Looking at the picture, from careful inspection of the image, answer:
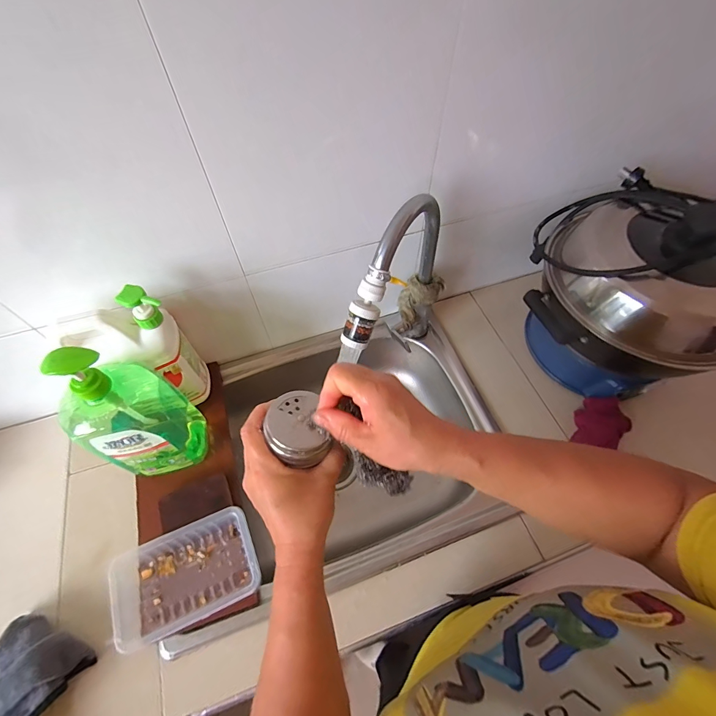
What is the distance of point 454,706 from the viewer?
8.73 inches

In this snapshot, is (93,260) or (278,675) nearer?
(278,675)

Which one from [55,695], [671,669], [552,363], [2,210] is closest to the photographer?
[671,669]

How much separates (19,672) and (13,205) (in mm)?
554

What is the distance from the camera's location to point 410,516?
0.72 metres

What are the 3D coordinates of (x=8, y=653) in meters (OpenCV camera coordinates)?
(-0.448, 0.379, 0.471)

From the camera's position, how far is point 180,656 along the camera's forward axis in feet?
1.66

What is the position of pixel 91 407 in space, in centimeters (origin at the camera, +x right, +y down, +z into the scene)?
(-31.7, 5.9, 43.7)

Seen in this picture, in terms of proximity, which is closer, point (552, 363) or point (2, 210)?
point (2, 210)

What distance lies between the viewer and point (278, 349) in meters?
0.77

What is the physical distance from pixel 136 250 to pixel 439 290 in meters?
0.48

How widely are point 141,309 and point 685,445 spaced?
1335mm

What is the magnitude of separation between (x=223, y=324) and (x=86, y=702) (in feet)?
1.80

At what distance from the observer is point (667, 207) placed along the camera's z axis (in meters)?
0.56

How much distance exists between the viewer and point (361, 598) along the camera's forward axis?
0.53m

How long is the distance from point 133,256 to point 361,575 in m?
0.56

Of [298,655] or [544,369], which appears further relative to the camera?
[544,369]

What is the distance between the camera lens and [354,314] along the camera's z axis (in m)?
0.47

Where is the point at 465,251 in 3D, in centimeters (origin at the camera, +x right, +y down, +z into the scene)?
(22.9, -22.6, 78.3)

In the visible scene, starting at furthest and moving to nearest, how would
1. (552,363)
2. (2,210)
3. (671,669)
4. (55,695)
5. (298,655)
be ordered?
(552,363), (55,695), (2,210), (298,655), (671,669)

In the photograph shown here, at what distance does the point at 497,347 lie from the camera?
753 mm

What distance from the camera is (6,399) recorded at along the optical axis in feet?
2.04

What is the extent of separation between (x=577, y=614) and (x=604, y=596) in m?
0.03
